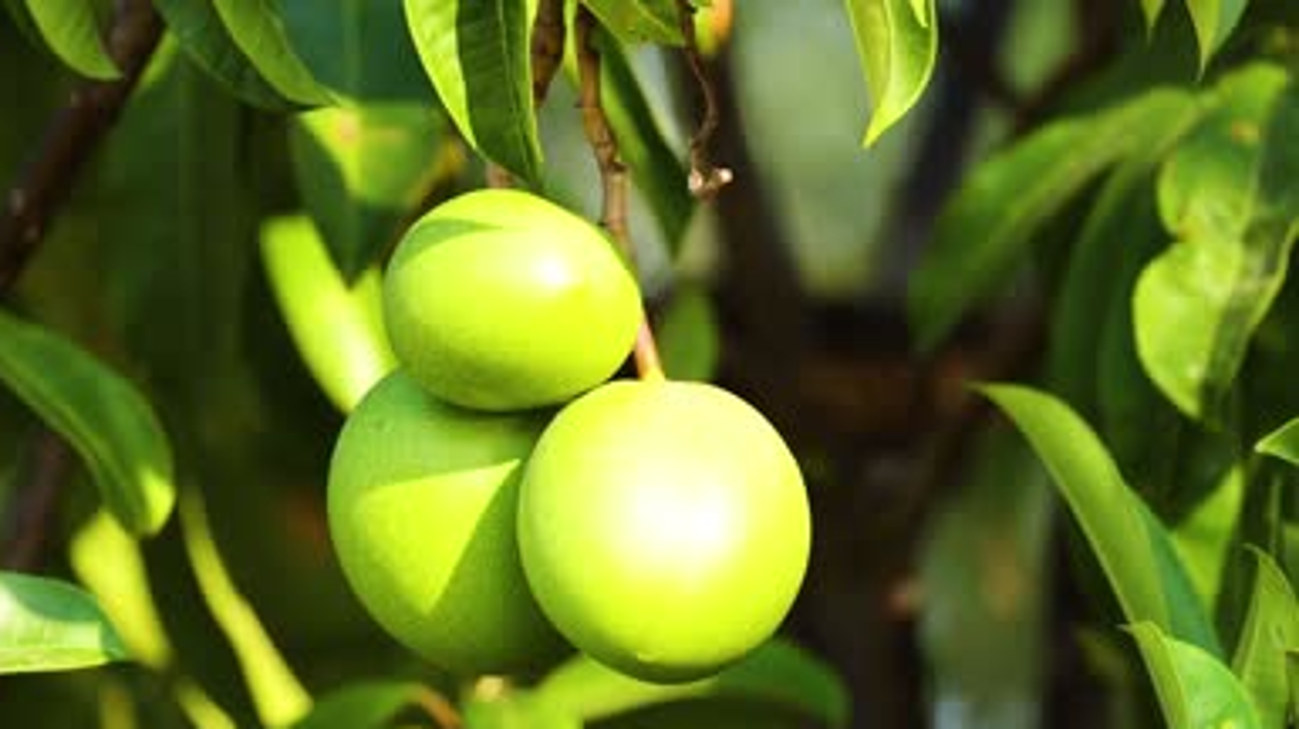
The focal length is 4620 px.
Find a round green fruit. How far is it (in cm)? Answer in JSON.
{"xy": [436, 528], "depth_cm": 105.5}
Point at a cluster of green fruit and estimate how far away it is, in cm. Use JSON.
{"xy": [555, 467], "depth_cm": 102.3}
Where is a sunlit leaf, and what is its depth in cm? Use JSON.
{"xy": [59, 396], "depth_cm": 124.4}
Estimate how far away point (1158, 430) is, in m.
1.308
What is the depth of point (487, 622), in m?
1.057
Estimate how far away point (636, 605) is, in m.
1.011
